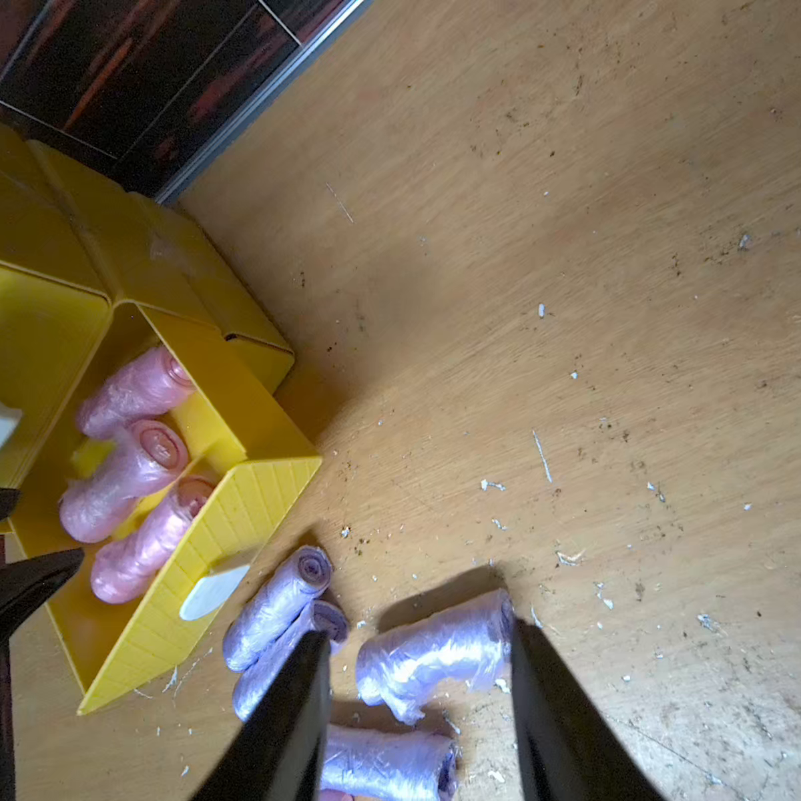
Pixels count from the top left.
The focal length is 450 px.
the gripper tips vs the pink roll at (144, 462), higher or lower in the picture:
lower
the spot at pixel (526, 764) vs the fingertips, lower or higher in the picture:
lower
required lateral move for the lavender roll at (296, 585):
left
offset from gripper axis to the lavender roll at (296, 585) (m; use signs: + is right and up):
[-0.08, -0.17]
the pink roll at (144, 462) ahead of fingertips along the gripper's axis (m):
0.17
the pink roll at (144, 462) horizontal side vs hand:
left
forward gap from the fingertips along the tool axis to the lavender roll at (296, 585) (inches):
7
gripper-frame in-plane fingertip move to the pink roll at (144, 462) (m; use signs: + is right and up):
[-0.17, -0.07]
